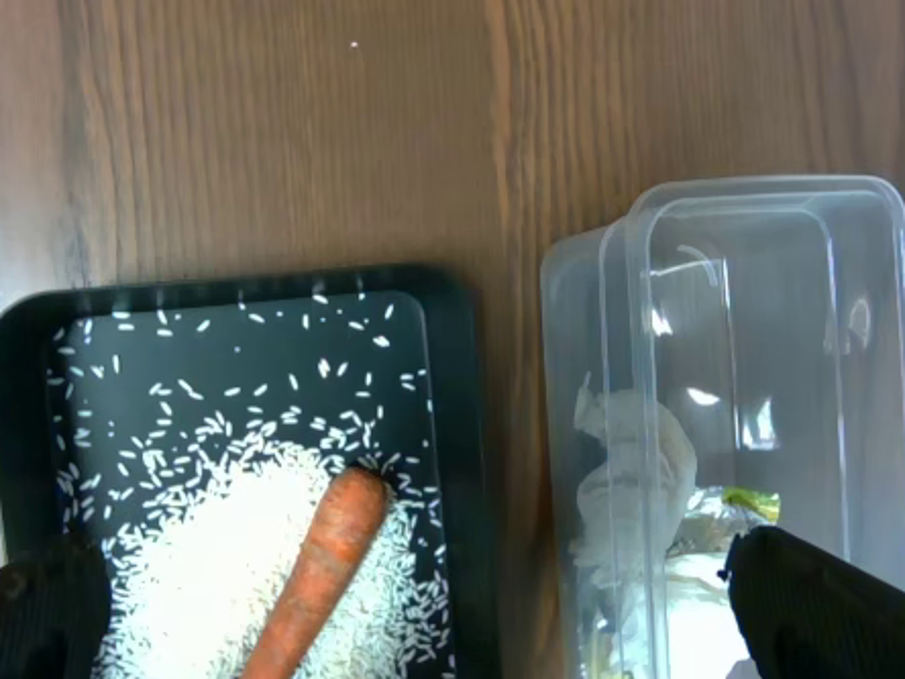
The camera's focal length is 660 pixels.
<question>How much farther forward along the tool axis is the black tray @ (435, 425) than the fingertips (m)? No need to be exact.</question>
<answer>about 0.20 meters</answer>
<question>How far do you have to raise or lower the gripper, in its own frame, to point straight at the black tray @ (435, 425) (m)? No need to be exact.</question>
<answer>down 0.11 meters</answer>
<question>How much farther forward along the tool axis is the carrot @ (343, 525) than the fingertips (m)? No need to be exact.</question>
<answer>about 0.15 meters</answer>
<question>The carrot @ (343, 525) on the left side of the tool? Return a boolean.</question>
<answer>true</answer>
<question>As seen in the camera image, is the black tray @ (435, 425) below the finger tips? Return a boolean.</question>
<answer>false</answer>
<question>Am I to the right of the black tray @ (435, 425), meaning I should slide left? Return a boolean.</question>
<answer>false</answer>
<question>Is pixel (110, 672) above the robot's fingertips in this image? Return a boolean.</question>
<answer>false</answer>
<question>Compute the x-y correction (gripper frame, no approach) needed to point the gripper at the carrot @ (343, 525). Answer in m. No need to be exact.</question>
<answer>left 0.03 meters; down 0.13 meters</answer>
